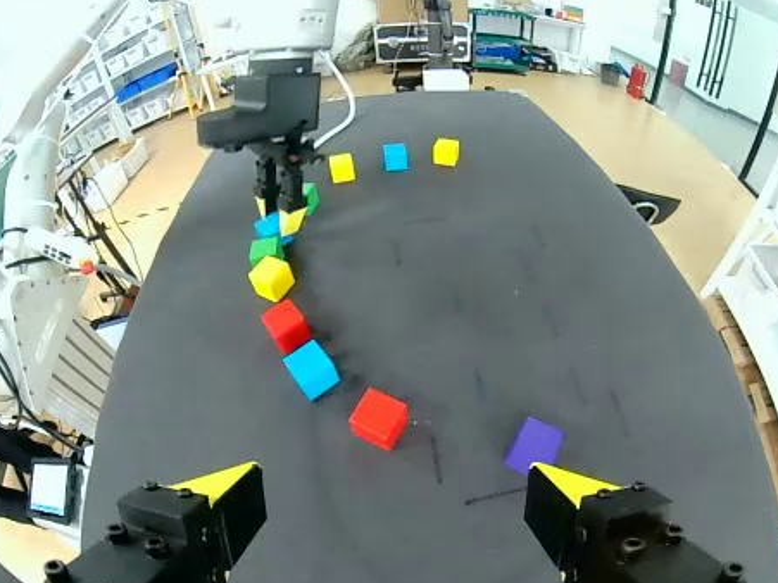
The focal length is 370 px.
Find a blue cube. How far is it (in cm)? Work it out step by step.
Position in the image: (314, 371)
Edge pixels: (299, 350), (327, 391)
Size in the image = sqrt((327 - 299)**2 + (391 - 350)**2) = 50 px
Real size ~ 3.9 cm
Distance = focal length * real size / size in the image = 370 * 3.9 / 50 = 28.9 cm
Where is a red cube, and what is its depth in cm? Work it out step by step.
Position in the image: (380, 418)
Edge pixels: (356, 407), (403, 430)
Size in the image = sqrt((403 - 356)**2 + (430 - 407)**2) = 52 px
Real size ~ 3.6 cm
Distance = focal length * real size / size in the image = 370 * 3.6 / 52 = 25.6 cm
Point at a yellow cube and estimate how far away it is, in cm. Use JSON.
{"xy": [271, 276], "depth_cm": 32.5}
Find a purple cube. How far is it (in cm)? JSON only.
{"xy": [537, 444], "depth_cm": 22.9}
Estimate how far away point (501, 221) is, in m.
0.403
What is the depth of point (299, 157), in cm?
31.2
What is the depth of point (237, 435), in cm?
27.0
